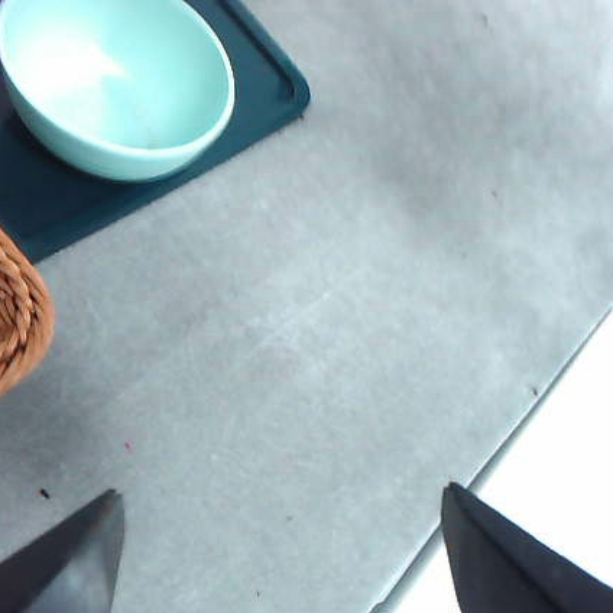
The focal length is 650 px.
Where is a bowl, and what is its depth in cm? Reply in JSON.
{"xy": [122, 86], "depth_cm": 39.3}
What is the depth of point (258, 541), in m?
0.33
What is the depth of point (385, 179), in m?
0.47
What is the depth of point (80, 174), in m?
0.36
